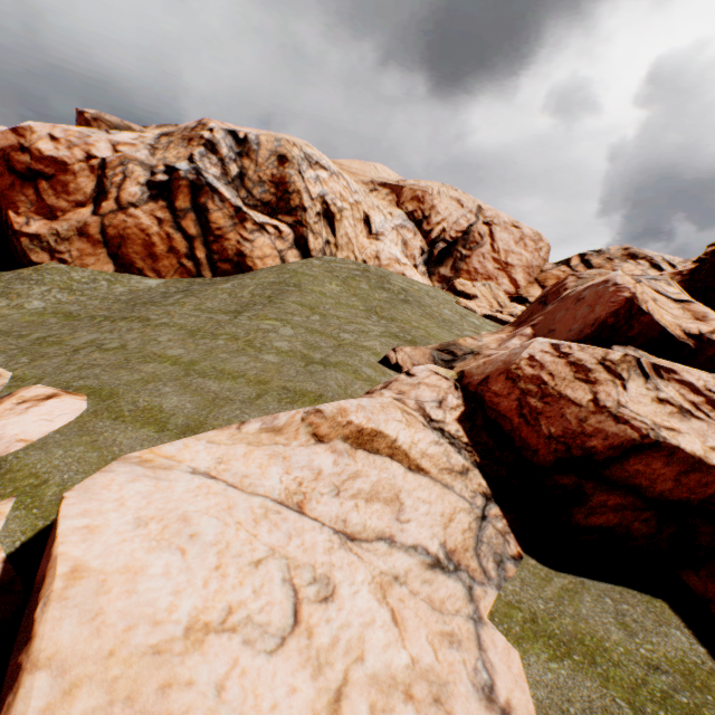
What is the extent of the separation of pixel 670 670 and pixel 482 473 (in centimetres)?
444

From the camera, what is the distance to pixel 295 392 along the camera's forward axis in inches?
453

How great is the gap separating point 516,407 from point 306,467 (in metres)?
5.74

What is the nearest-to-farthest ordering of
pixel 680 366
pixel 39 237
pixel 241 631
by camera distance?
1. pixel 241 631
2. pixel 680 366
3. pixel 39 237

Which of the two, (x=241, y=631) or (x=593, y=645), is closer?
(x=241, y=631)

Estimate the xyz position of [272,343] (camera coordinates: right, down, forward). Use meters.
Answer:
(-3.78, -0.62, 15.82)

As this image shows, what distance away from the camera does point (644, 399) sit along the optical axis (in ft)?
28.7

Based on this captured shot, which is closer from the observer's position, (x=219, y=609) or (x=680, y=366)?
(x=219, y=609)

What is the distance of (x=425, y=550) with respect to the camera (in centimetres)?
711

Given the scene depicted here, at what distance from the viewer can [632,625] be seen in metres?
6.55

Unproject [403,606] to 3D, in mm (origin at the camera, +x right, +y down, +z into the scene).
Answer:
(786, 4213, 6059)

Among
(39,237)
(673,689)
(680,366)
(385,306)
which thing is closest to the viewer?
(673,689)

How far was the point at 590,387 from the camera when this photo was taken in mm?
8992

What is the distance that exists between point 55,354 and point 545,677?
18.0m

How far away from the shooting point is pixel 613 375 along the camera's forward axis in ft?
29.6

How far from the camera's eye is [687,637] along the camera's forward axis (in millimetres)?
6281

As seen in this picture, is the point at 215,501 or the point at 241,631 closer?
the point at 241,631

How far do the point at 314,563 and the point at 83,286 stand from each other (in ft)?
92.2

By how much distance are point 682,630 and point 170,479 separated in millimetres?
9550

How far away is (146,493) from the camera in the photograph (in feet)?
19.4

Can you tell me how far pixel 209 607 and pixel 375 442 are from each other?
474 centimetres

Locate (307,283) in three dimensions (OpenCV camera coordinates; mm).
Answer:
(-3590, -5364, 25812)

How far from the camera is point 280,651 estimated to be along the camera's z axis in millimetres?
4676
